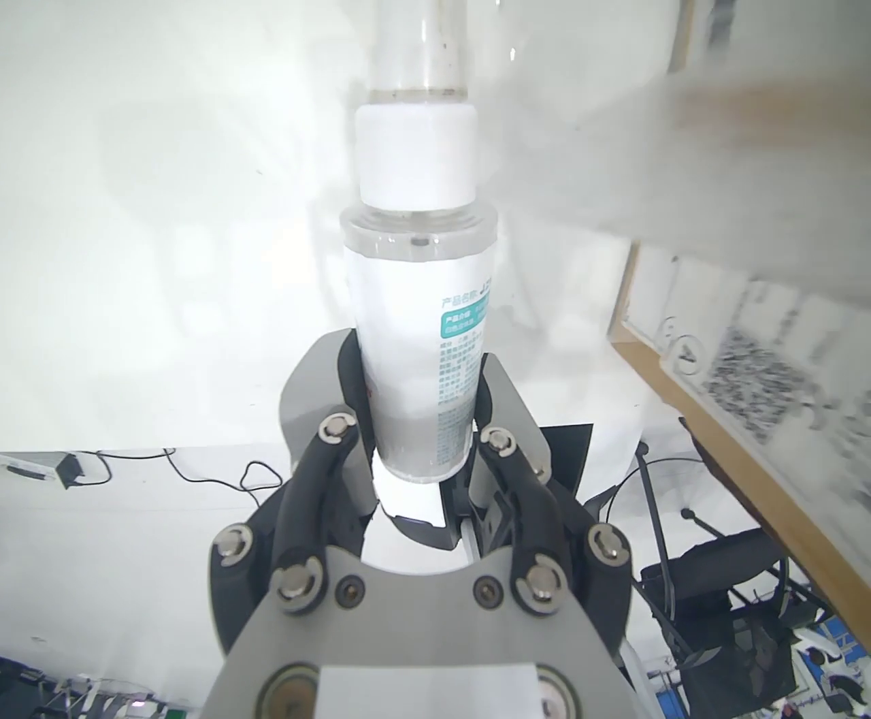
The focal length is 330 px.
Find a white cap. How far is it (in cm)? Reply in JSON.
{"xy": [416, 150], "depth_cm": 6.5}
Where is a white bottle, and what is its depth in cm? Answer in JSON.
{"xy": [418, 246], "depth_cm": 7.2}
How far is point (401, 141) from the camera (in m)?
0.06
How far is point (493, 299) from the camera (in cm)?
15.8
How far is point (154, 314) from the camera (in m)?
0.15
